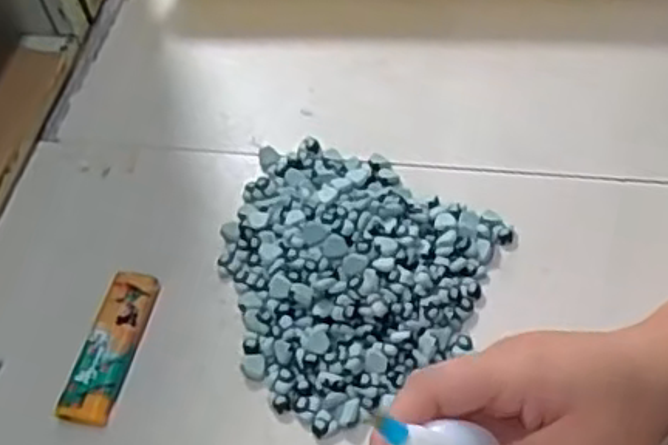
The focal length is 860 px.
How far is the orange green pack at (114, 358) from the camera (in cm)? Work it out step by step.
Endpoints: (141, 273), (78, 424)
Actual span ≈ 8.0 cm
Span in pixels = √((141 - 78)² + (424 - 273)²) = 164 px
Depth = focal length · actual span / span in pixels = 860 · 8.0 / 164 = 42.0 cm
